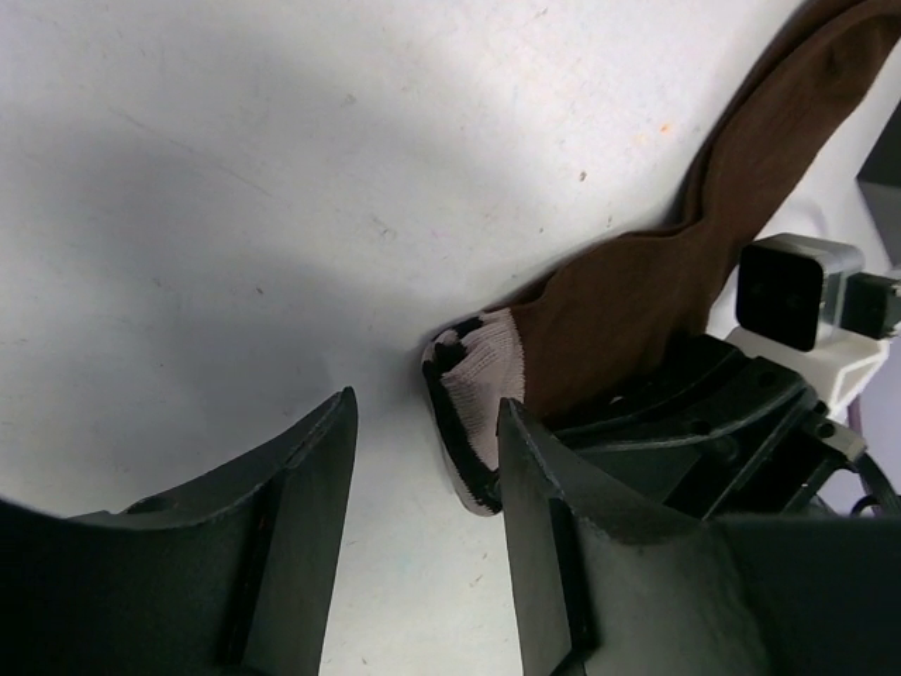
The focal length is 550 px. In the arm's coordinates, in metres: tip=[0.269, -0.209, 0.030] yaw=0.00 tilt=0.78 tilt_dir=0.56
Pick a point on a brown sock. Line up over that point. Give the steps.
Brown sock: pixel (596, 327)
Spot straight below the gripper: (382, 373)
Error right in the picture ≈ 0.089 m
Error up in the picture ≈ -0.008 m (as if seen from straight overhead; perspective puts the point's pixel above the landing spot)
Picture right, in the arm's axes = (cos(yaw), sin(yaw)) = (cos(0.00), sin(0.00)) = (1.000, 0.000)
Picture up, in the arm's axes = (-sin(yaw), cos(yaw)) = (0.000, 1.000)
Move = error right * picture right + error up * picture up = 0.089 * (1.000, 0.000) + (-0.008) * (0.000, 1.000) = (0.089, -0.008) m
Target = tip + move = (0.269, -0.209) + (0.089, -0.008) = (0.358, -0.217) m
Length of the move = sqrt(0.089^2 + (-0.008)^2) = 0.089 m
Lined up before the move (within 0.02 m)? 0.089 >= 0.02, so no
